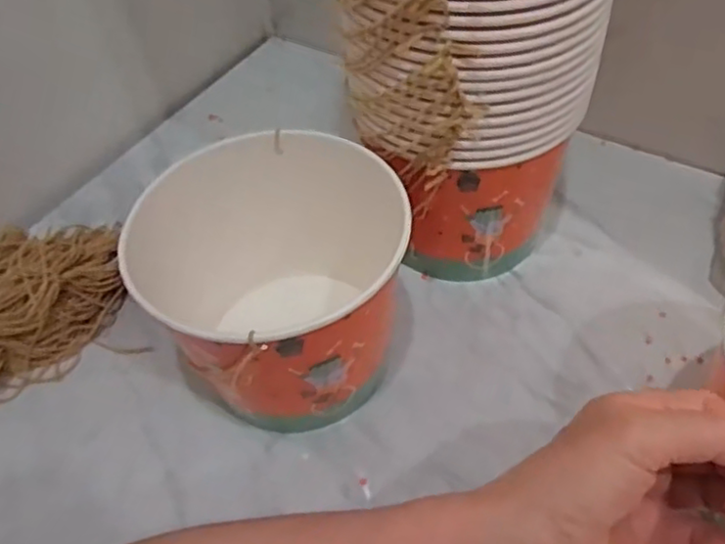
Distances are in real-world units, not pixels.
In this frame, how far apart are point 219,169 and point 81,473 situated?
0.222 metres

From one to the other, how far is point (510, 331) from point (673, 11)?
28.2 centimetres

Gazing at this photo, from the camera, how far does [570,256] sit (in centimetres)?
52.9

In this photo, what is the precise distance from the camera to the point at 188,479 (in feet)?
1.469

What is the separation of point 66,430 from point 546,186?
377 mm

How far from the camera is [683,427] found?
26.3 cm

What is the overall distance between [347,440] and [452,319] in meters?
0.123

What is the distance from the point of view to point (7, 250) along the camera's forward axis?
53.1 cm

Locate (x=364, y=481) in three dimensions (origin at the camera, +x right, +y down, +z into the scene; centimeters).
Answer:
(0.1, 13.4, 42.7)

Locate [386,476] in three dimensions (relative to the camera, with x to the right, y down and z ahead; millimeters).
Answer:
(16, 131, 427)

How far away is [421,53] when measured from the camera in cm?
36.0

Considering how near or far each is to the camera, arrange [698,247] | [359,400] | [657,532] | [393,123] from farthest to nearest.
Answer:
[698,247] > [359,400] > [393,123] > [657,532]

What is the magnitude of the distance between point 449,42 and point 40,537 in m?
0.387

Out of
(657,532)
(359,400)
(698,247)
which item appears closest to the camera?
(657,532)

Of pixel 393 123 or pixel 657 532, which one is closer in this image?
pixel 657 532

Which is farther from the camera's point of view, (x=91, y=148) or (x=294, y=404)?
(x=91, y=148)

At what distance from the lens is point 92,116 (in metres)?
0.636

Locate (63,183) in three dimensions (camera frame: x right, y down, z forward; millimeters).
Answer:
(-275, -81, 629)

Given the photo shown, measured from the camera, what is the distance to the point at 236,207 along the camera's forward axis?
456mm

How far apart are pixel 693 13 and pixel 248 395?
1.435 ft

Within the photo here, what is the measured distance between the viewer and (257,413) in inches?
16.97

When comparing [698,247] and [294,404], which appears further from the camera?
[698,247]

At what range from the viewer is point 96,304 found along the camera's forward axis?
1.719ft
